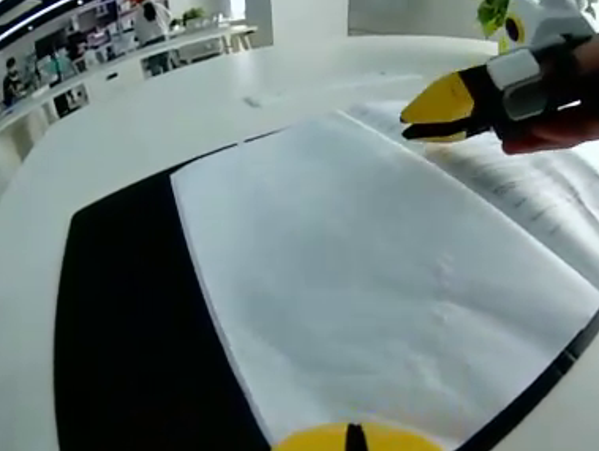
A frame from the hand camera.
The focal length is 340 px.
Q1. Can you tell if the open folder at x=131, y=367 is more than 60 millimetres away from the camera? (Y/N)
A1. Y

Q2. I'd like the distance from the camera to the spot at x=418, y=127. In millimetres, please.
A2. 218 millimetres

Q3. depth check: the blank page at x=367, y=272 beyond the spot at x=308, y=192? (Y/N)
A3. N

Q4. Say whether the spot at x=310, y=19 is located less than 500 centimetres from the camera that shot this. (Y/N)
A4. Y

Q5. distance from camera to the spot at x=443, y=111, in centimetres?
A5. 19.4 centimetres

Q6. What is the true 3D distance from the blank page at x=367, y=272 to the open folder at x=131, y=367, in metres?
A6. 0.135 metres

